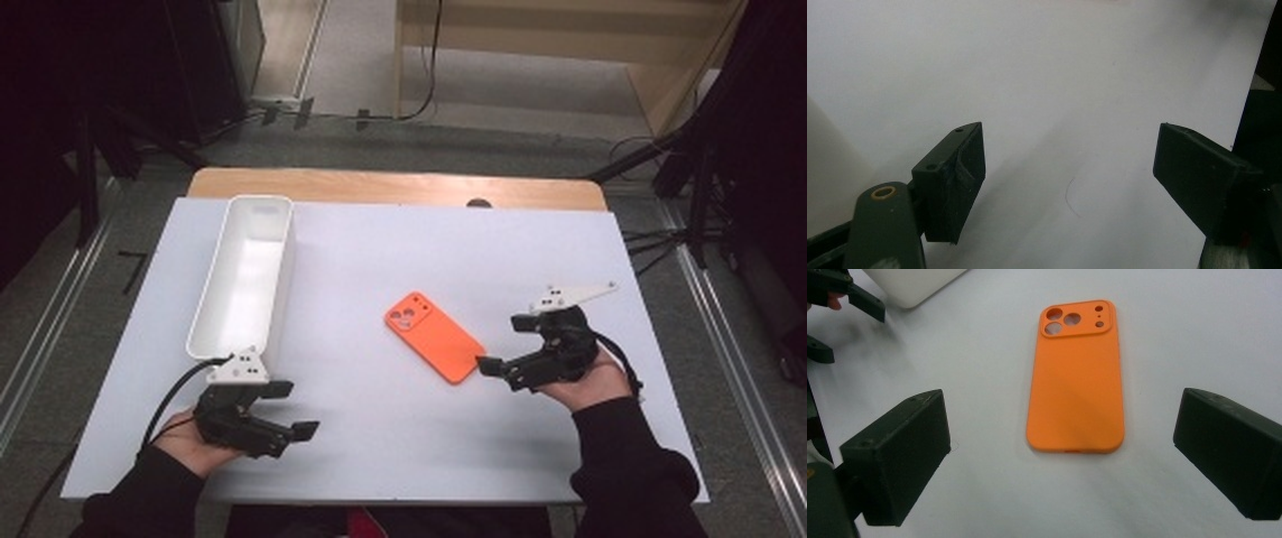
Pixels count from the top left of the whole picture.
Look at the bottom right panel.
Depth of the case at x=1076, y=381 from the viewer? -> 20.4cm.
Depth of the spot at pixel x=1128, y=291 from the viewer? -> 25.2cm.
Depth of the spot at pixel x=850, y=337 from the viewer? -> 32.5cm.
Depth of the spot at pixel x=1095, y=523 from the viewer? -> 16.1cm.
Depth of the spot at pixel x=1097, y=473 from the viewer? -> 17.6cm.
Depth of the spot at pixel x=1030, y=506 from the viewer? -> 17.6cm.
